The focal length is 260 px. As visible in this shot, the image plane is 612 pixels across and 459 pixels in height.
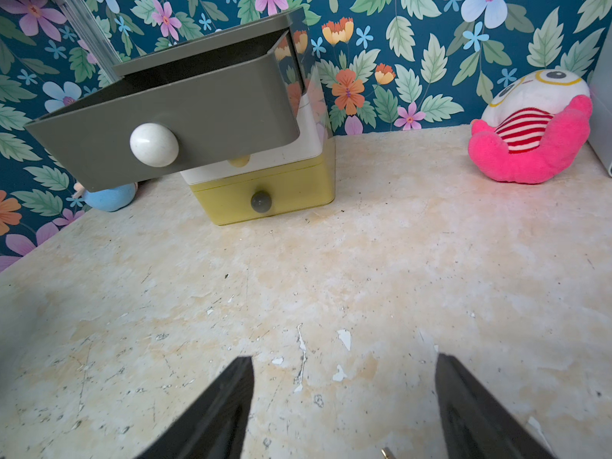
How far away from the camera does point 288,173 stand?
35.1 cm

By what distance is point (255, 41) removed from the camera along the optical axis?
27.2 centimetres

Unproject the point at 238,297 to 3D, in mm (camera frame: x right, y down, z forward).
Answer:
(-75, 72, 309)

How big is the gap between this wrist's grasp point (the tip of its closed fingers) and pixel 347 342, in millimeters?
144

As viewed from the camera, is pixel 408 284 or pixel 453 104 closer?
pixel 408 284

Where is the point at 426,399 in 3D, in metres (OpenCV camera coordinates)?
(0.089, 0.116, 0.180)

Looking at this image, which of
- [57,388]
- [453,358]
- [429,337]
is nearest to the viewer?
[453,358]

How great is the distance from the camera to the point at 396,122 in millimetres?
518

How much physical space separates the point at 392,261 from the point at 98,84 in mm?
848

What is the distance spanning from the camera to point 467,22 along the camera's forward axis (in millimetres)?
379

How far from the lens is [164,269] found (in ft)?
1.276

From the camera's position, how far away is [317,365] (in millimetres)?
224

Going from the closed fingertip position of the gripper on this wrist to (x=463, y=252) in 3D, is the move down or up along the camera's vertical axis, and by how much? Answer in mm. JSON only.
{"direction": "up", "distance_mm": 26}

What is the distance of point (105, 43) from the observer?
27.22 inches

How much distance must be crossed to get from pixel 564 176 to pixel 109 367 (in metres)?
0.562

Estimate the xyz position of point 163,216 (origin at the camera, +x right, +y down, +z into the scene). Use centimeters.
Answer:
(-25.8, -2.3, 50.9)

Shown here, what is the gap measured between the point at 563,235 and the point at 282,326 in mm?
297

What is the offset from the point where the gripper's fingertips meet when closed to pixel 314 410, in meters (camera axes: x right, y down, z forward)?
(-0.004, 0.081, 0.106)

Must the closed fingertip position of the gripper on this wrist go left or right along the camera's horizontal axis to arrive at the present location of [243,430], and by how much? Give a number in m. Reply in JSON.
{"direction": "left", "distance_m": 0.034}

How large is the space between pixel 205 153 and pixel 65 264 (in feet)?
1.416

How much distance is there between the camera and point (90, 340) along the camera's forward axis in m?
0.334

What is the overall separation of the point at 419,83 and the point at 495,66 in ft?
0.408

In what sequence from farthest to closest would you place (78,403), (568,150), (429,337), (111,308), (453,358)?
(111,308) > (78,403) > (568,150) > (429,337) > (453,358)

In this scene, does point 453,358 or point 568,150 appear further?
point 568,150

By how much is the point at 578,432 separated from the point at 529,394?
0.089ft

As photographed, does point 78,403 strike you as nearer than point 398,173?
Yes

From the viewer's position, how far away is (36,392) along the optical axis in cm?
30.4
